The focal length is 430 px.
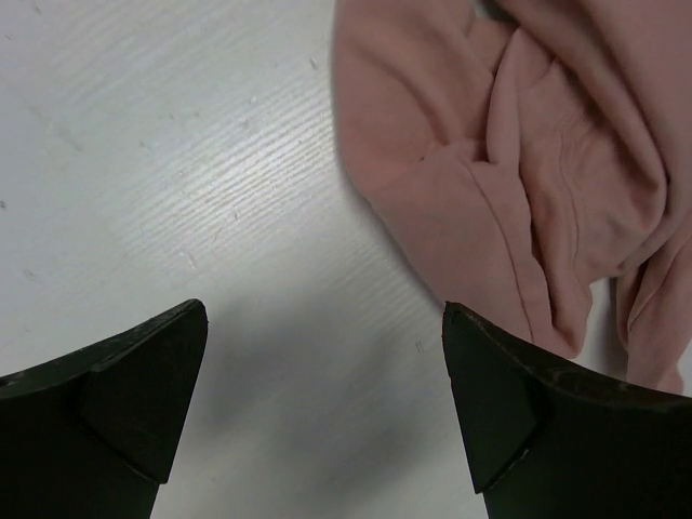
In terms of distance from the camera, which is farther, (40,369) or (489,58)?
(489,58)

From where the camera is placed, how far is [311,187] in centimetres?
21.0

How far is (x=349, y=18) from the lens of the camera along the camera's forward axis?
19.5 cm

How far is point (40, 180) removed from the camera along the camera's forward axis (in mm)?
194

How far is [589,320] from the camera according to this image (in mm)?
233

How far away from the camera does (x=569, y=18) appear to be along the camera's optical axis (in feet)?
0.594

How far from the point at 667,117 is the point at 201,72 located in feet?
0.671

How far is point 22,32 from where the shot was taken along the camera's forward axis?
0.190 metres

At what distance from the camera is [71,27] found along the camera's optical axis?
0.633ft

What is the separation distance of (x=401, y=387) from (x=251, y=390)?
0.077 meters

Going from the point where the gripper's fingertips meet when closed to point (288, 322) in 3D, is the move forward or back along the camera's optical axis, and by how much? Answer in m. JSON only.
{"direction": "forward", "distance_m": 0.062}

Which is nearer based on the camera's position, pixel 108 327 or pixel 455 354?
pixel 455 354

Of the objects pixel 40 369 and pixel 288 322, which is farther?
pixel 288 322

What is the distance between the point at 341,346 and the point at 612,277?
0.143m

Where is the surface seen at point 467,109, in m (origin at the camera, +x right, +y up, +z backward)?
(0.062, 0.074, -0.203)

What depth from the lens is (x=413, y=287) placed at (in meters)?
0.219

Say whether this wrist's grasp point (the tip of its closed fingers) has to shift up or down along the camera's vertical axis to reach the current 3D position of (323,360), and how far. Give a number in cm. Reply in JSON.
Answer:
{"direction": "down", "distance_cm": 3.2}

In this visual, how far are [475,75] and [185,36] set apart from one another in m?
0.138

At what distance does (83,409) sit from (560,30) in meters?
0.223

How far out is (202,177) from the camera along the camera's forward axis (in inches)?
8.00

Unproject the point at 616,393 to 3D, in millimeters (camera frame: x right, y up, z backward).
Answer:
(46, -21, -69)

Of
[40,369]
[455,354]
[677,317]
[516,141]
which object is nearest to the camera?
[40,369]

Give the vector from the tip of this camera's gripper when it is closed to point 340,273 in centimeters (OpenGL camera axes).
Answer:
(0.6, 1.2, -6.4)

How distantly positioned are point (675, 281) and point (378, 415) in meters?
0.156

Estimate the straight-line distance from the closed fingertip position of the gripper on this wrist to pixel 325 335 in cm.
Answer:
6.8

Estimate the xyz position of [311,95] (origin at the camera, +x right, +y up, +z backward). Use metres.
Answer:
(-0.013, 0.082, -0.208)

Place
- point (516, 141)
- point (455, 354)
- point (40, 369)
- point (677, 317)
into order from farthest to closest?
point (677, 317) → point (516, 141) → point (455, 354) → point (40, 369)
